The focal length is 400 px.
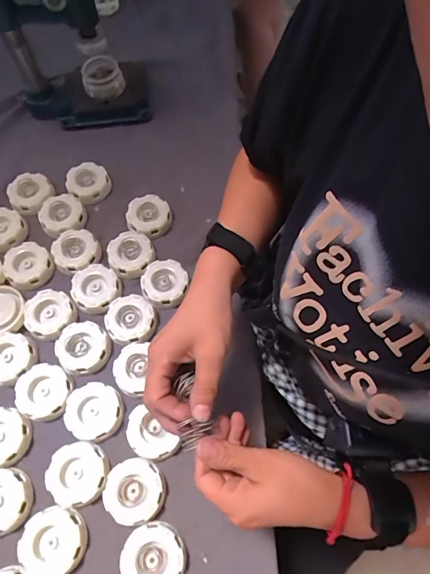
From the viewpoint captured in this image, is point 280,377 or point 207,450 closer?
point 207,450

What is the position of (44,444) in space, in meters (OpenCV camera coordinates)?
(-0.195, 0.181, 0.464)

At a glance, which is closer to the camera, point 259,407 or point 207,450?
point 207,450

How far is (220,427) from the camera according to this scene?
0.361m

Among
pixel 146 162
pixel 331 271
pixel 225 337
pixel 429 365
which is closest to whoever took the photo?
pixel 429 365

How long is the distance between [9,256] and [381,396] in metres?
0.480

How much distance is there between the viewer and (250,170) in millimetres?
421

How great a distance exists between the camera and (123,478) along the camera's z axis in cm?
42.8

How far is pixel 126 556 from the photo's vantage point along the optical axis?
15.58 inches

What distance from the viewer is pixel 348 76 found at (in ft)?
0.844

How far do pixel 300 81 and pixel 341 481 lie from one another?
11.86 inches

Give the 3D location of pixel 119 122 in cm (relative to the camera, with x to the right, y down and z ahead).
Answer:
(-15.6, -26.7, 65.9)

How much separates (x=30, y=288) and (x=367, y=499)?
458mm

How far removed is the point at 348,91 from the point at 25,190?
1.582ft

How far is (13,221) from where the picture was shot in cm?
56.2

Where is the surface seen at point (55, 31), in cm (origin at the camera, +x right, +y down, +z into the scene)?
(-22.6, -36.3, 57.4)

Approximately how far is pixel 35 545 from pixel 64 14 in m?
0.638

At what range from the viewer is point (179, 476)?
1.457ft

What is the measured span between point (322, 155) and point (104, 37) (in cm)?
48.4

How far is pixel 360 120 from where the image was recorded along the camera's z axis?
0.261m

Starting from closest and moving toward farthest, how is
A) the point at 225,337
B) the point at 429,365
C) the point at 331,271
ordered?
1. the point at 429,365
2. the point at 331,271
3. the point at 225,337

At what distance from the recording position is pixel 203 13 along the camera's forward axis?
0.902m

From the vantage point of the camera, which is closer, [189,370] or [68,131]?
[189,370]
